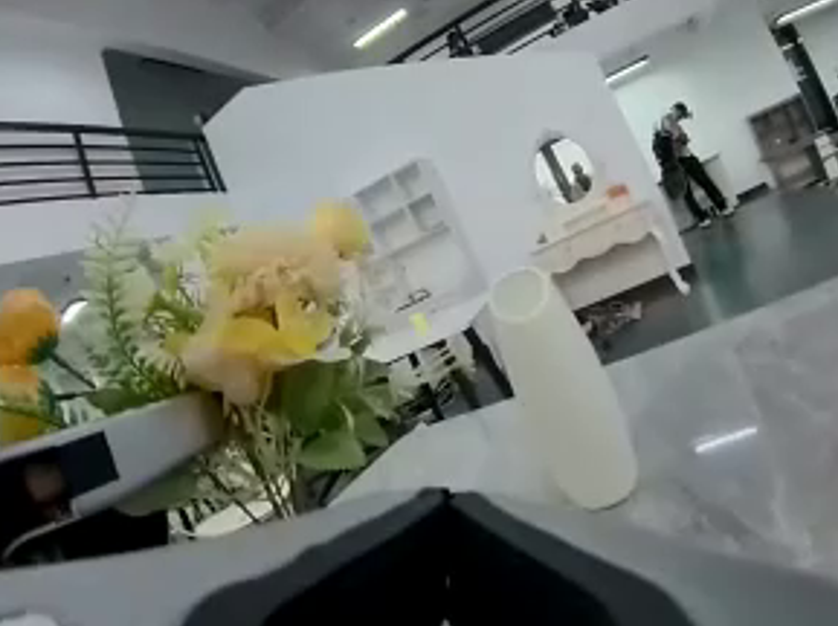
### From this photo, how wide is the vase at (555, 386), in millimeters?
73 mm

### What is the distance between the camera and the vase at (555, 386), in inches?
13.1 in

